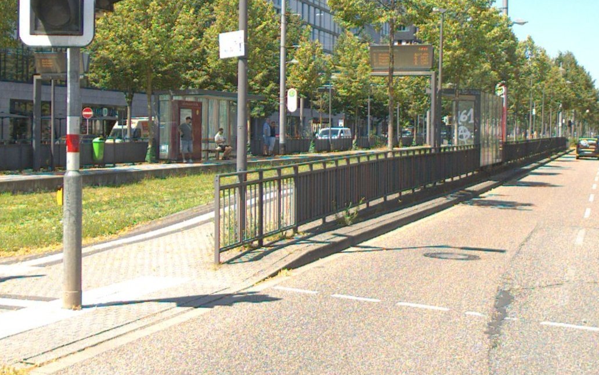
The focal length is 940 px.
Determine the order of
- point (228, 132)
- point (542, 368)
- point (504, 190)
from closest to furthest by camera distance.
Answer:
point (542, 368)
point (504, 190)
point (228, 132)

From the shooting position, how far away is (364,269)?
1158 cm

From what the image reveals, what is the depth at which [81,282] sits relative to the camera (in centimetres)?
989

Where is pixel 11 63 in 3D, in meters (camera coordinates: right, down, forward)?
(-8.11, -3.34, 26.18)

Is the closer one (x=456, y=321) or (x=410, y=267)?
(x=456, y=321)

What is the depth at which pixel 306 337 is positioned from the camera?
7527mm

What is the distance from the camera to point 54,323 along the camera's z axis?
25.3ft

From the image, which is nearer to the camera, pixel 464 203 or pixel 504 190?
pixel 464 203

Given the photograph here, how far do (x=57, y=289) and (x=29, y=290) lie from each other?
280 mm

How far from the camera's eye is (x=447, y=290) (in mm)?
10127

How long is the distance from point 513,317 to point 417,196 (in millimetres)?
12035

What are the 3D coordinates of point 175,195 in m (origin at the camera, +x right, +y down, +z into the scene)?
(-3.24, 0.19, 24.45)

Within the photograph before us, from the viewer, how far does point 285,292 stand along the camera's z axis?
970cm

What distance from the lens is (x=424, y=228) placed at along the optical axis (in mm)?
16947

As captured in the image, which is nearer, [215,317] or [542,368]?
[542,368]

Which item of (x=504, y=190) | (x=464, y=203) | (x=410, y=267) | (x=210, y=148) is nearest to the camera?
(x=410, y=267)

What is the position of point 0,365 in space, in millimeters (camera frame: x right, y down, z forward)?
(-1881, 1067, 5939)

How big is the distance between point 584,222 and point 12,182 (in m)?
14.2

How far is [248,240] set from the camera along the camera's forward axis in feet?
39.9

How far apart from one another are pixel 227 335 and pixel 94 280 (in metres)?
3.09

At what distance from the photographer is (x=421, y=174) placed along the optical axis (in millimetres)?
20782

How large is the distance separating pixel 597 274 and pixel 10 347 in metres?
8.01

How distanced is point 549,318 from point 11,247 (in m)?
7.32
